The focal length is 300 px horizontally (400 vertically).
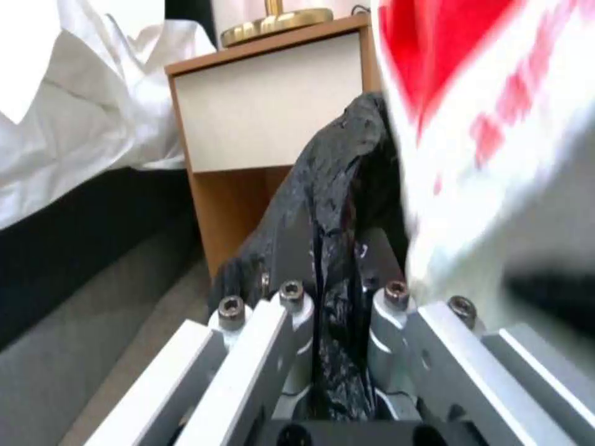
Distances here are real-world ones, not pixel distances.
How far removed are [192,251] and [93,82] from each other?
61.3cm

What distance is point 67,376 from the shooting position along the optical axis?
535mm

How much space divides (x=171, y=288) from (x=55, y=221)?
0.418 meters

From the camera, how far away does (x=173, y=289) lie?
87.6 cm

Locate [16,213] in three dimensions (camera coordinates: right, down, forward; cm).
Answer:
(-38.0, -1.0, 41.0)

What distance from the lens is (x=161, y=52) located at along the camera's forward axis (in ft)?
2.285

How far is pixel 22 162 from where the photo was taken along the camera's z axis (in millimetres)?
405

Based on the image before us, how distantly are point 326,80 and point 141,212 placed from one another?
0.451 meters

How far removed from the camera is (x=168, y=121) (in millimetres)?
672

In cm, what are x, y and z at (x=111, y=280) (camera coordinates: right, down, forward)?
(-39.5, 9.2, 64.6)

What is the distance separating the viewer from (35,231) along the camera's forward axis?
0.459 meters

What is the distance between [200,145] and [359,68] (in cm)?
34.6

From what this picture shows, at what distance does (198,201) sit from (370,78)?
1.366 feet

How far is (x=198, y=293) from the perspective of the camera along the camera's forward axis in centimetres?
83.5

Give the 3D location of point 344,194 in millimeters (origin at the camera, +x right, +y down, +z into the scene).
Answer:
(17, -8, 107)

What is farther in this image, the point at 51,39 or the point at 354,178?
the point at 51,39

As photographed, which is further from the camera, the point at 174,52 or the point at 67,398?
the point at 174,52

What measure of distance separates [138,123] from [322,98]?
37.9 cm

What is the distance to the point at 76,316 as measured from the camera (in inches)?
21.83

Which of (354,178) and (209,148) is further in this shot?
(209,148)

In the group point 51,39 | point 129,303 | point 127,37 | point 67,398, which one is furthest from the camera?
point 129,303

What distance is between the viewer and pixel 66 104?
0.445 meters

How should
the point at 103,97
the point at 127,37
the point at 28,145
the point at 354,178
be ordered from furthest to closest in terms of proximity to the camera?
the point at 127,37 > the point at 103,97 > the point at 28,145 > the point at 354,178
